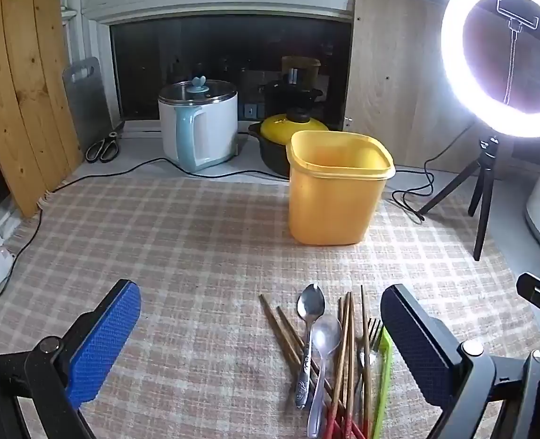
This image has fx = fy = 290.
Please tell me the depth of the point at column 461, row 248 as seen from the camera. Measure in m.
0.457 meters.
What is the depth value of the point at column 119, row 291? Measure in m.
0.090 meters.
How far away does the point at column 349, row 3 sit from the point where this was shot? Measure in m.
0.490 meters.
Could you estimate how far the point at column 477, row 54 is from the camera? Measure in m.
0.313 meters.
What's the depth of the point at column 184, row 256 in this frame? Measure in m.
0.412 meters.
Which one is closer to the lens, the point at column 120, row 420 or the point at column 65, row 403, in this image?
The point at column 65, row 403.
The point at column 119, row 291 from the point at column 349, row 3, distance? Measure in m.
0.678 meters.
